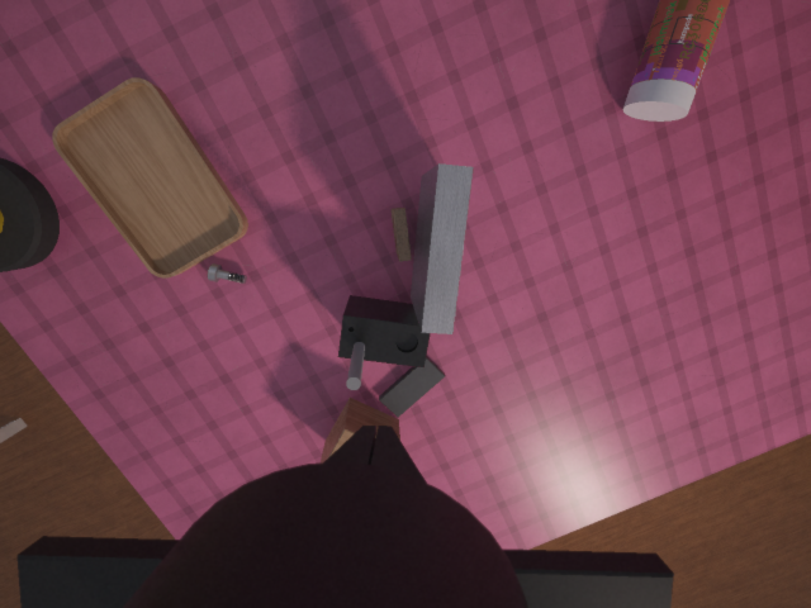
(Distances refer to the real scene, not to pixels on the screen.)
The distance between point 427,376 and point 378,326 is 4 inches.
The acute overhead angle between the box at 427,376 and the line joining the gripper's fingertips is 45 degrees.
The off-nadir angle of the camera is 15 degrees.
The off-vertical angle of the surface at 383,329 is 90 degrees.
